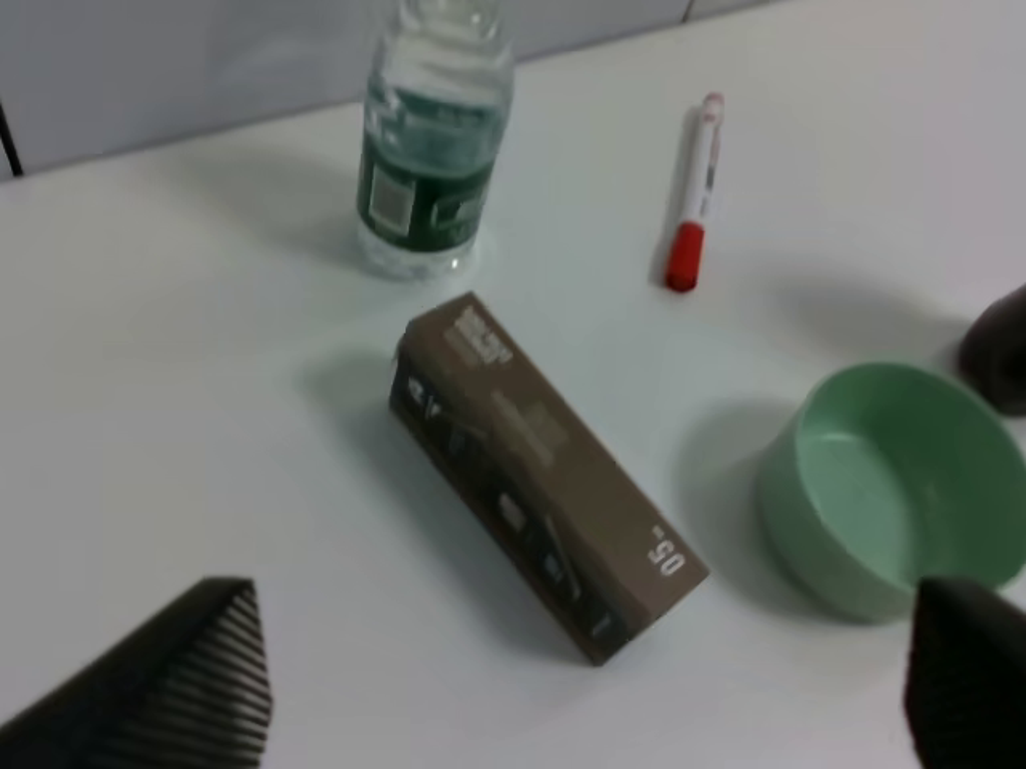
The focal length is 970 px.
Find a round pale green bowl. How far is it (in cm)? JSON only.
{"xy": [836, 545], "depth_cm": 39.2}
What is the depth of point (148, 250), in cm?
43.3
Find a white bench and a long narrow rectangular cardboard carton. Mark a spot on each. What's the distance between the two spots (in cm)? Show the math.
White bench: pixel (193, 402), depth ~ 39.7 cm
Long narrow rectangular cardboard carton: pixel (545, 473), depth ~ 36.5 cm
Gap in the image plane ~ 14.5 cm
Depth gap = 39.7 - 36.5 = 3.2 cm
Distance = sqrt(gap in the image plane**2 + depth gap**2) = sqrt(14.5**2 + 3.2**2) = 14.8 cm
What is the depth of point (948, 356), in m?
0.523
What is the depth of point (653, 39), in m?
0.614
